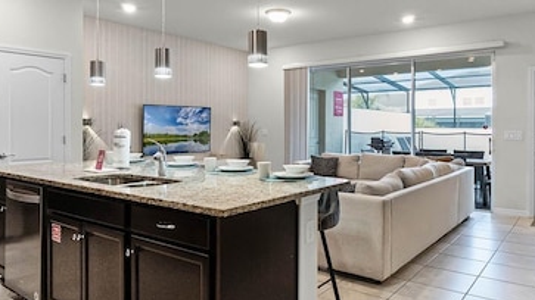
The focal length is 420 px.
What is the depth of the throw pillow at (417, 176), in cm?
401.0
